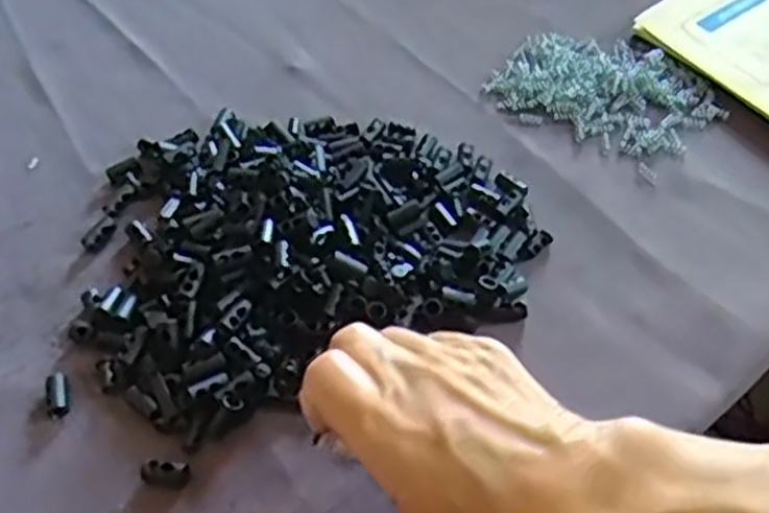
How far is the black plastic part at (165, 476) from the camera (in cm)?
34.4
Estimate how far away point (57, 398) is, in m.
0.362
